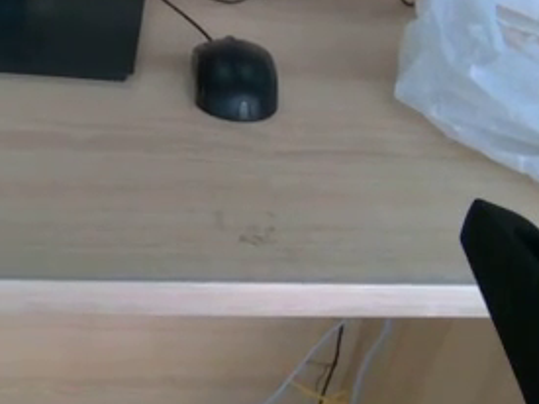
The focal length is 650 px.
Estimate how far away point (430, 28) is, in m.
0.391
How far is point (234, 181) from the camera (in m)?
0.333
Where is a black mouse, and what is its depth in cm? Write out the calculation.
Pixel: (236, 67)
Edges: (195, 79), (277, 79)
Apparent span = 277 - 195 = 82 px
Real span: about 5.1 cm
Distance = focal length * real span / apparent span = 650 * 5.1 / 82 = 40.4 cm
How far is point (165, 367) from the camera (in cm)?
100.5
